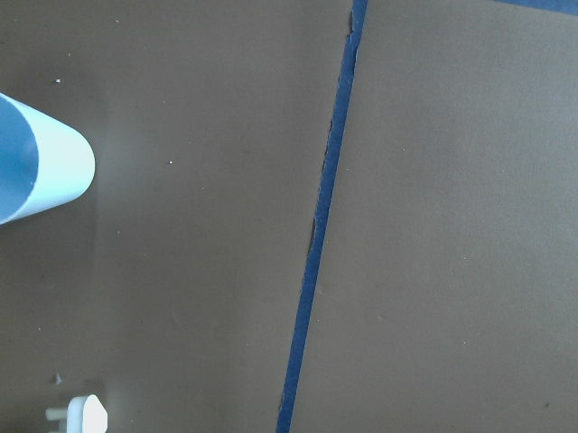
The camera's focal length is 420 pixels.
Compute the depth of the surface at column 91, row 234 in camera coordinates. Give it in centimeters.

Maybe 31.1cm.

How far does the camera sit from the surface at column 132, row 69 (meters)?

The surface at column 132, row 69 sits about 0.300m away.

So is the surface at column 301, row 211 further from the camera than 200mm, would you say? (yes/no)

Yes.

